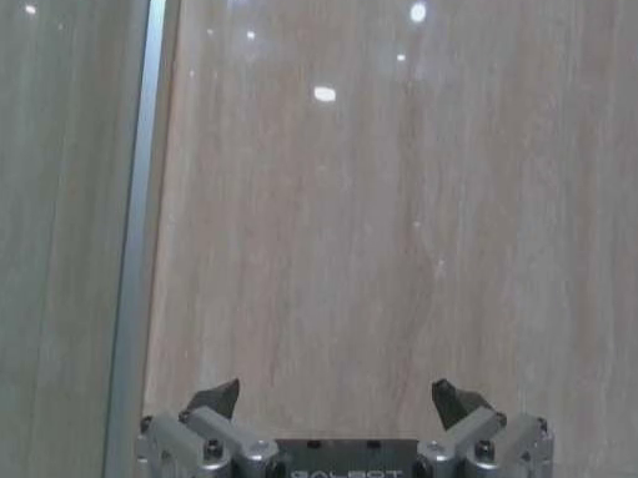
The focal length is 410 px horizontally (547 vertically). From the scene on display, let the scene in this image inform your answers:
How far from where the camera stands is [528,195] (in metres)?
0.578

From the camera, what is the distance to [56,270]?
0.492 meters

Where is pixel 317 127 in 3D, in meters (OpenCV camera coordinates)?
(-0.003, -0.114, 0.572)

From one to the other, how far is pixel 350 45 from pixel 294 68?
8.4 centimetres

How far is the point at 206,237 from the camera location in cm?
54.0

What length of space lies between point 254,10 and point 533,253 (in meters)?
0.469

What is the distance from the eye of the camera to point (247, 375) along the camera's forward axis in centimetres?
52.0

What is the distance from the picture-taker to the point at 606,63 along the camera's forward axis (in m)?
0.604

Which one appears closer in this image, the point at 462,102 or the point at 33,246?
the point at 33,246

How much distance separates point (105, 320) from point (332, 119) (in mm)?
349

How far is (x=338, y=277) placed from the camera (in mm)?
547

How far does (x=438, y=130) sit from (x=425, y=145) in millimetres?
26

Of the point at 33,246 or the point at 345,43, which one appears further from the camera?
the point at 345,43

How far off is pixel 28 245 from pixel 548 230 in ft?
2.243

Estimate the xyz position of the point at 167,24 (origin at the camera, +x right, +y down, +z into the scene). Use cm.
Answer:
(-20.3, -21.4, 55.8)

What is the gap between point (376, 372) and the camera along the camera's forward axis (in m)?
0.533

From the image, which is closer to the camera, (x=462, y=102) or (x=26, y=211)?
(x=26, y=211)

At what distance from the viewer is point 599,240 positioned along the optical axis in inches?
22.48

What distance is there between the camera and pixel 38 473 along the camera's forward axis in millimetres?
467

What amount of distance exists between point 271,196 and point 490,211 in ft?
1.001

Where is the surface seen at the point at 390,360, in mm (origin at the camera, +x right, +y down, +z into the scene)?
(94, 122, 537)
